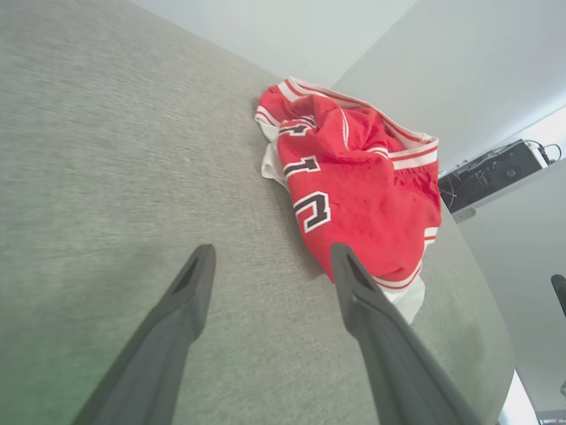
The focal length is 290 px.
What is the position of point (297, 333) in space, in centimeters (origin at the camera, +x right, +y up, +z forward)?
(0.8, -7.1, 17.4)

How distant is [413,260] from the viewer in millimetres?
209

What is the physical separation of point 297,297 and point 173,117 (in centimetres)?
14.3

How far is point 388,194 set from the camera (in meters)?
0.211

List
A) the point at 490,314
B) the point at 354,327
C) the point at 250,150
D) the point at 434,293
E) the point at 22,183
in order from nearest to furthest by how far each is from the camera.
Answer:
1. the point at 354,327
2. the point at 22,183
3. the point at 250,150
4. the point at 434,293
5. the point at 490,314

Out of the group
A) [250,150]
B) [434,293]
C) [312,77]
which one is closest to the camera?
[250,150]

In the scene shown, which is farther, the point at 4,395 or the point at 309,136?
the point at 309,136

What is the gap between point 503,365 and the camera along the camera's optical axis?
412 millimetres

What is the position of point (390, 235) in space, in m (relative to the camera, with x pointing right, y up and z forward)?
(0.075, -0.016, 0.206)

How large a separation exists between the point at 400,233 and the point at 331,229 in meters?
0.058

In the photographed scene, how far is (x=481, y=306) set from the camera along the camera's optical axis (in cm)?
44.6

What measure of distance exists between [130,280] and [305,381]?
11.0 cm

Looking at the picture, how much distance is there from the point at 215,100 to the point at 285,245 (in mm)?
130

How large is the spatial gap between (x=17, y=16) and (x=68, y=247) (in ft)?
0.485

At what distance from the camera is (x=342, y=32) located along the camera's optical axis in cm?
57.5

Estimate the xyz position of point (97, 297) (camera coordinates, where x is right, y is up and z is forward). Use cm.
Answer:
(-7.5, -3.4, 11.5)

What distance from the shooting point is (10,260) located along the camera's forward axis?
0.101 metres

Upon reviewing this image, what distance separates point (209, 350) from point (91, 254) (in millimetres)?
68

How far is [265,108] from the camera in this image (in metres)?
0.260

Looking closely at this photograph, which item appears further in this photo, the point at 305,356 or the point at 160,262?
the point at 305,356

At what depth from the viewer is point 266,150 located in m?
0.239

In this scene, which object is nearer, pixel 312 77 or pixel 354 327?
pixel 354 327

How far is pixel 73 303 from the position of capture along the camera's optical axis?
0.109 m
